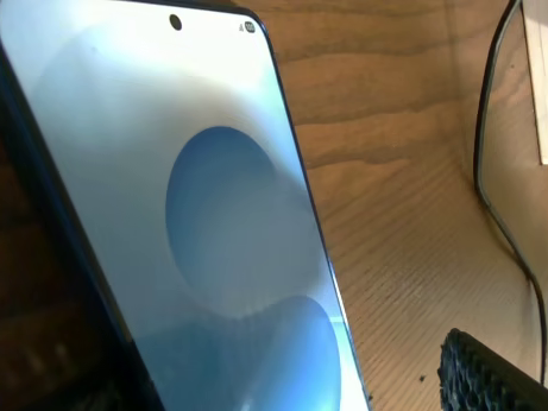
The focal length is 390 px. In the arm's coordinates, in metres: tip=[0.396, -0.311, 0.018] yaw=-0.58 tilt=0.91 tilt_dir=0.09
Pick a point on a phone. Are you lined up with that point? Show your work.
Phone: at (131, 88)
Where the gripper would land if lowered vertically: (278, 342)
Offset right in the image ≈ -0.041 m
Offset up in the image ≈ 0.057 m
Image right, in the arm's axes = (cos(yaw), sin(yaw)) = (cos(-0.58), sin(-0.58)) = (0.836, -0.548)
Image up, in the arm's axes = (-sin(yaw), cos(yaw)) = (0.548, 0.836)
Move = offset right × image right + offset up × image up = -0.041 × (0.836, -0.548) + 0.057 × (0.548, 0.836) = (-0.003, 0.070) m
Target = tip + move = (0.396, -0.311) + (-0.003, 0.070) = (0.393, -0.241) m
Distance to move = √((-0.003)² + 0.070²) = 0.070 m
Lined up (within 0.02 m)? 0.070 ≥ 0.02, so no
